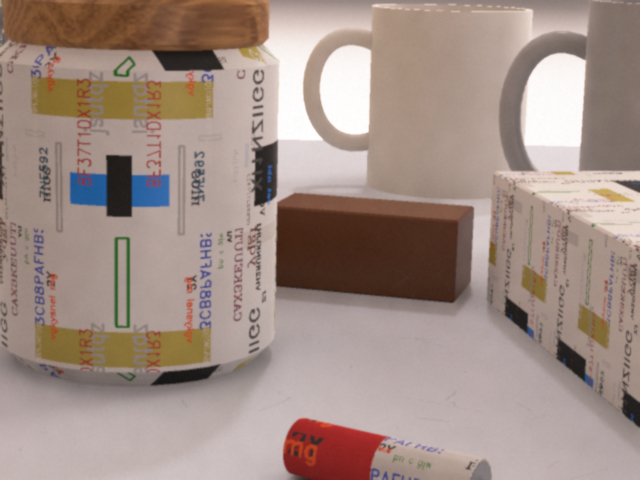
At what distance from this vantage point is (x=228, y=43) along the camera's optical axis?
1.348 feet

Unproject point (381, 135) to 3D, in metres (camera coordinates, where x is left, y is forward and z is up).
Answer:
(-0.033, 0.761, 0.056)

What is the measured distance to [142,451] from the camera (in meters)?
0.368

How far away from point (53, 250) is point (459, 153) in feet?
1.204

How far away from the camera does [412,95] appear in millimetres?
742

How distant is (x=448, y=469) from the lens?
32.6cm

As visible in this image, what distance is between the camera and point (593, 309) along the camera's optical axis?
0.426 m

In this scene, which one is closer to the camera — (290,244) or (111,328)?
(111,328)

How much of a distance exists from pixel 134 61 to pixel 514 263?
0.550 ft

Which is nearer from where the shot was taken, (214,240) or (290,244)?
(214,240)

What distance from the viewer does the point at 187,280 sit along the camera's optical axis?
1.354ft

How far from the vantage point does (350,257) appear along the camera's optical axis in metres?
0.536

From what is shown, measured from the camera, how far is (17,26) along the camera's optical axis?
41.2 cm

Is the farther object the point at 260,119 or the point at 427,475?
the point at 260,119

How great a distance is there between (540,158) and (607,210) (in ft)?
1.500

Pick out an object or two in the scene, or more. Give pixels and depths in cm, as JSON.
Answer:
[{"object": "jar", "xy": [137, 188], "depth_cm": 40.3}]

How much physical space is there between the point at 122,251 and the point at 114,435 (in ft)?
0.184

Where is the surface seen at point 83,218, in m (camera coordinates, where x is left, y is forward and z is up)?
(0.068, 0.406, 0.006)
